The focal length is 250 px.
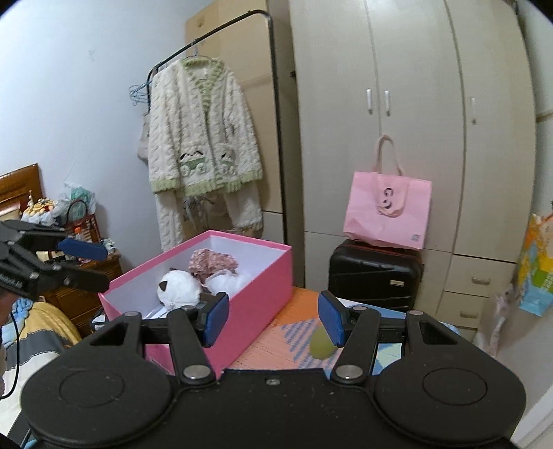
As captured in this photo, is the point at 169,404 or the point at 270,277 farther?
the point at 270,277

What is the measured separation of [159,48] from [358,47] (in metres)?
1.33

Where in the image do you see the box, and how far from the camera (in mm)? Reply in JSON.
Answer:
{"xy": [256, 287], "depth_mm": 372}

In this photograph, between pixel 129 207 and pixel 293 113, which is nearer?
pixel 293 113

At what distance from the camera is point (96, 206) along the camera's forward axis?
1.27 m

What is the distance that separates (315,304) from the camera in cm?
47.4

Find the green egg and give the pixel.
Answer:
(322,342)

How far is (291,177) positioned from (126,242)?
111.2 cm

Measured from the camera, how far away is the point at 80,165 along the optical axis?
1135 millimetres

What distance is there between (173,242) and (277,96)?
2.532 ft

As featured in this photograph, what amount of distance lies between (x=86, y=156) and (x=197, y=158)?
773 mm

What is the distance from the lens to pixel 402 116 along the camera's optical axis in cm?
81.6

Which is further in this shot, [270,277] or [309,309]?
[309,309]

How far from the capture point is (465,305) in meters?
0.92

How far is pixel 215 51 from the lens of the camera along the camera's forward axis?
1.23 meters

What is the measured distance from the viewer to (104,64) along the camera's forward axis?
104.0cm

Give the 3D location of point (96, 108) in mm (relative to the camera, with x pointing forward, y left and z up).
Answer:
(1111, 1034, 774)

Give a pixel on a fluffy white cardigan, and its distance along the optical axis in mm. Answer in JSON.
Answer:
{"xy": [200, 138], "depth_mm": 1030}

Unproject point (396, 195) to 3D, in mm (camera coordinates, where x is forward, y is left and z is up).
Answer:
(861, -457, 163)

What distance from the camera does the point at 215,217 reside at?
1613 millimetres
